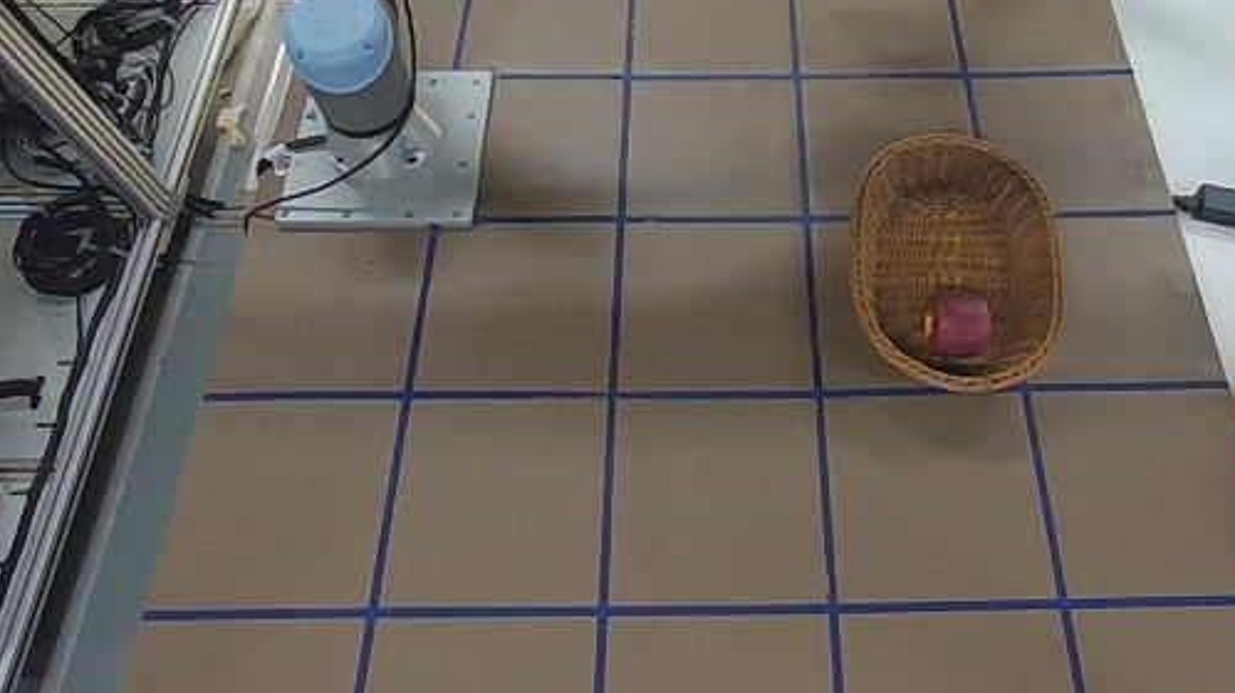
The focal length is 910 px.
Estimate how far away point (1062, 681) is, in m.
0.91
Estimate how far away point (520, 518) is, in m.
0.99
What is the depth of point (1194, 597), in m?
0.95
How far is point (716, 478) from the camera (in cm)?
101.2
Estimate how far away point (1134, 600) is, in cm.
94.6
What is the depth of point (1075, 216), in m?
1.18
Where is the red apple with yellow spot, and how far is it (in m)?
(956, 327), 1.008 m
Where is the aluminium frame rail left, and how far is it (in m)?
(3, 38), 1.530 m
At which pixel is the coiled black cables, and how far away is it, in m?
(68, 243), 1.990 m
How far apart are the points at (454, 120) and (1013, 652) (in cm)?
93.4
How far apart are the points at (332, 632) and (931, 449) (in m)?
0.66
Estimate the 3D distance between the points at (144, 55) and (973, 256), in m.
2.01
